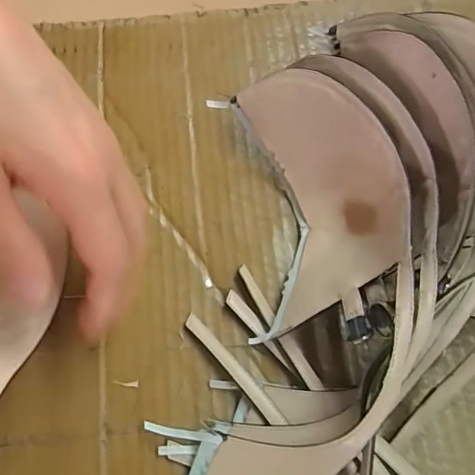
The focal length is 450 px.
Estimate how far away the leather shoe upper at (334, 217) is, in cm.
25.5
